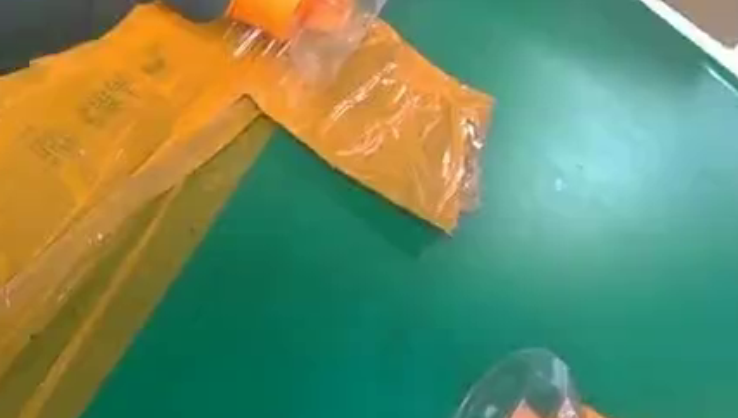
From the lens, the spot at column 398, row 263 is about 35.4 cm away.
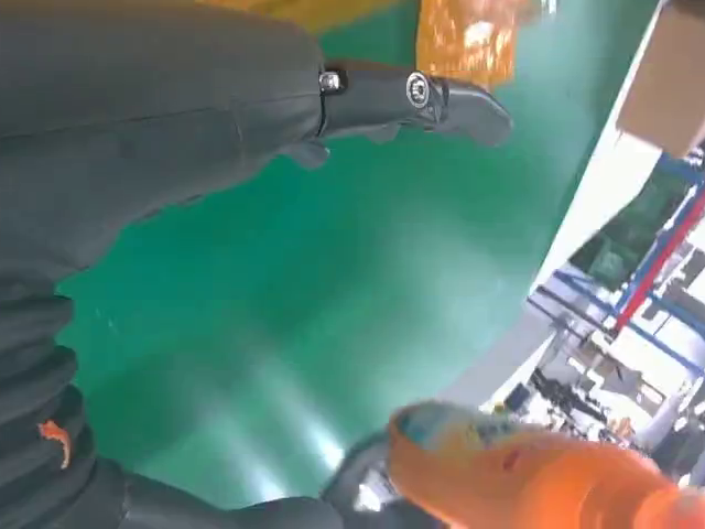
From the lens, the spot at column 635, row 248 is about 237.4 cm away.
